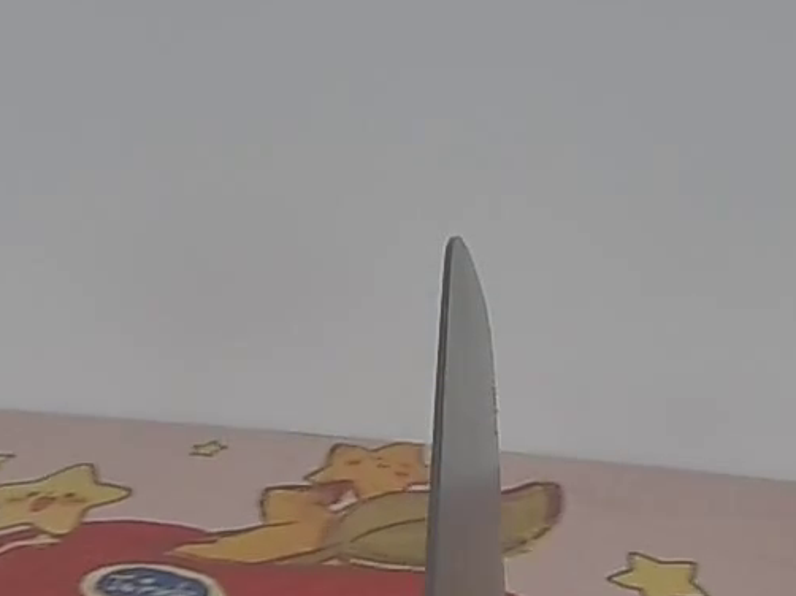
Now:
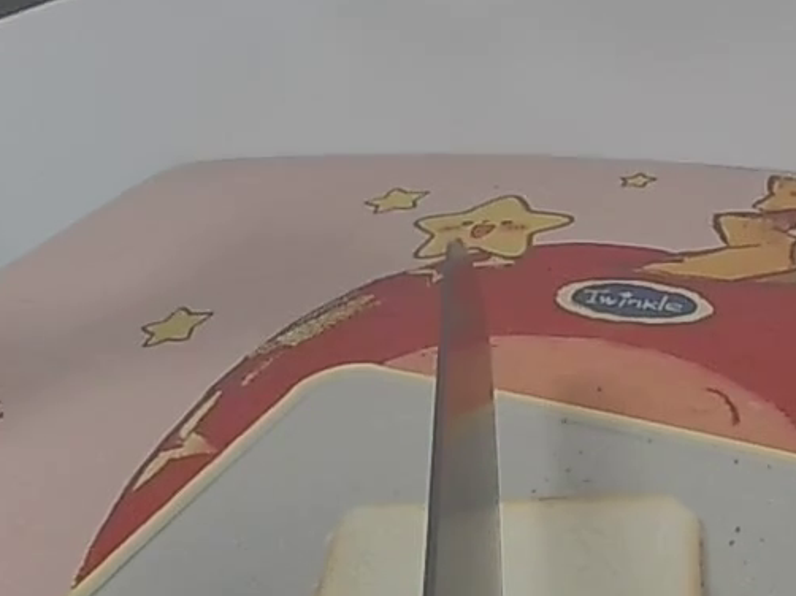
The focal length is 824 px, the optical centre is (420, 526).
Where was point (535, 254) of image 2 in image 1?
[80, 532]
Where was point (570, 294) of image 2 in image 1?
[95, 579]
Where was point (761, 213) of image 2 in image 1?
[311, 486]
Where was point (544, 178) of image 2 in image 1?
[123, 444]
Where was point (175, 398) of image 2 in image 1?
out of view
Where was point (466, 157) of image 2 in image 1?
[63, 417]
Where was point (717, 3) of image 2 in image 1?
[283, 279]
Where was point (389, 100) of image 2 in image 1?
out of view
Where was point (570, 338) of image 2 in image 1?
out of view
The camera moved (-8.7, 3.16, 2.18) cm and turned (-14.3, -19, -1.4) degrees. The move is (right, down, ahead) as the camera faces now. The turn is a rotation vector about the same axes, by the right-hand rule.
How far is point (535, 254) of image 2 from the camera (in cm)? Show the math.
Match in image 1: (80, 532)
Lens distortion: too large to triangulate
Depth by eye ≈ 38.5 cm
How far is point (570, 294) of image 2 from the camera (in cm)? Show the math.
Match in image 1: (95, 579)
Lens distortion: too large to triangulate
Depth by eye ≈ 35.0 cm
